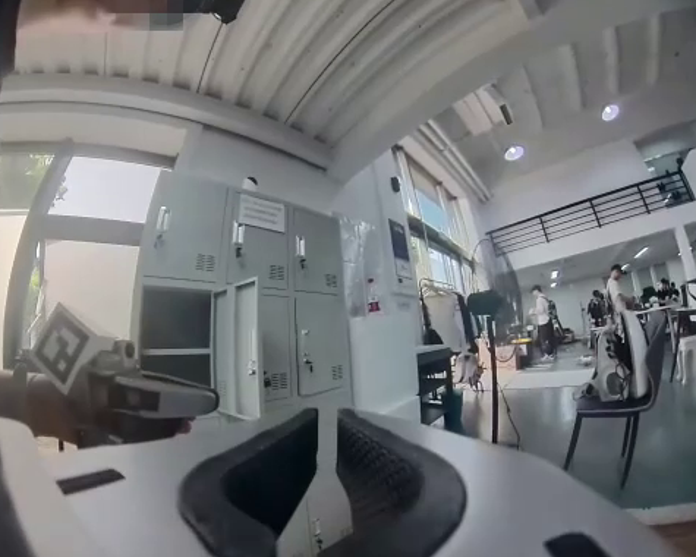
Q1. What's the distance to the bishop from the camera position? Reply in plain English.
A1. I'd need a view that shows the bishop, and this one doesn't.

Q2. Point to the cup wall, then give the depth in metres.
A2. I can't spot any cup wall.

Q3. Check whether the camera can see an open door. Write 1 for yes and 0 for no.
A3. 1

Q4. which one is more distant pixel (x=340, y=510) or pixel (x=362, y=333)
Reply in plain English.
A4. When pixel (x=340, y=510) and pixel (x=362, y=333) are compared by camera distance, the farther is pixel (x=362, y=333).

